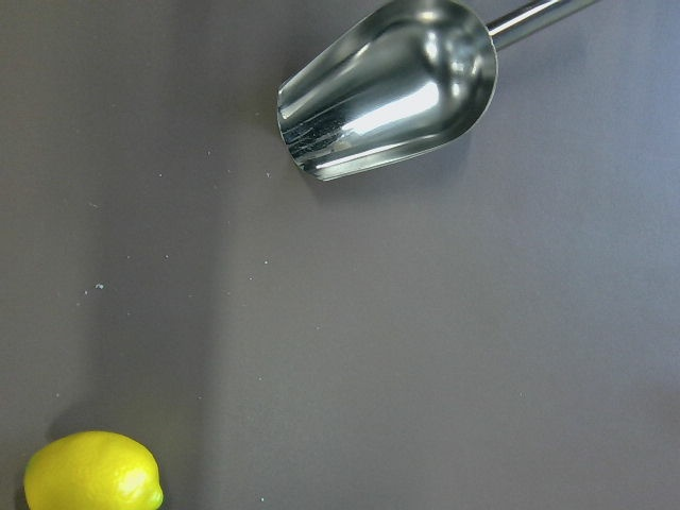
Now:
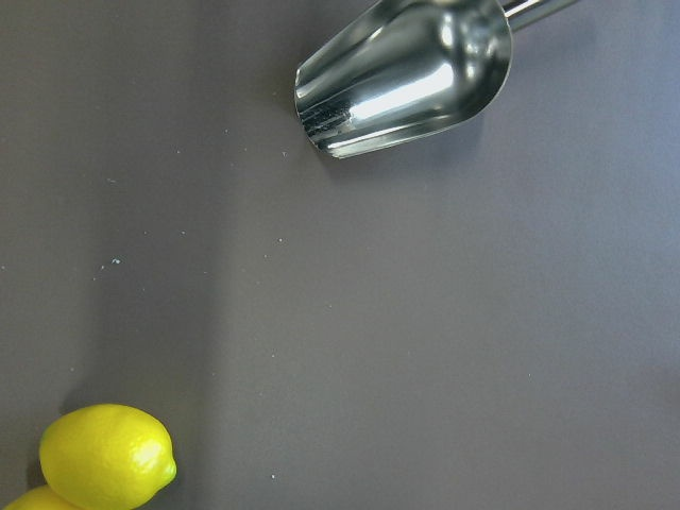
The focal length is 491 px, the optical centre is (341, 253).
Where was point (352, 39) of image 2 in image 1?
[336, 57]
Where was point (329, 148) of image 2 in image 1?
[314, 169]
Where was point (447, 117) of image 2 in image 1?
[433, 137]
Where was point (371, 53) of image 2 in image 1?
[356, 71]
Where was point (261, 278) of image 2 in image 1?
[247, 301]
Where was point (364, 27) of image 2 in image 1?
[349, 44]
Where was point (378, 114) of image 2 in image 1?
[363, 133]
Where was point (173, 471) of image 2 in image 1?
[159, 499]
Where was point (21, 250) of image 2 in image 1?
[3, 276]
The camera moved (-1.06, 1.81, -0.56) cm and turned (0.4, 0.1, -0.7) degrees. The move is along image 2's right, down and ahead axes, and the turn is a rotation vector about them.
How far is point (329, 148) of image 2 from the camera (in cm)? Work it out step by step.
Same point in image 1: (314, 169)
Lens distortion: small
Corrected for the turn = (314, 169) rotated by (-0.4, -0.1, 0.7) degrees = (314, 172)
Shift in y = 172 - 148 = 24 px
Pixels from centre = 172 - 253 = -81 px
Depth = (focal length * move down - pixels from centre * move ahead) / shift = (491 * 1.81 - (-81) * (-0.56)) / 24 = (888.71 - 45.36) / 24 = 843.35 / 24 = 35.1 cm
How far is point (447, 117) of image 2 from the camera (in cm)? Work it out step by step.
Same point in image 1: (433, 137)
Lens distortion: small
Corrected for the turn = (433, 137) rotated by (-0.4, -0.1, 0.7) degrees = (433, 142)
Shift in y = 142 - 117 = 25 px
Pixels from centre = 142 - 253 = -111 px
Depth = (focal length * move down - pixels from centre * move ahead) / shift = (491 * 1.81 - (-111) * (-0.56)) / 25 = (888.71 - 62.16) / 25 = 826.55 / 25 = 33.1 cm
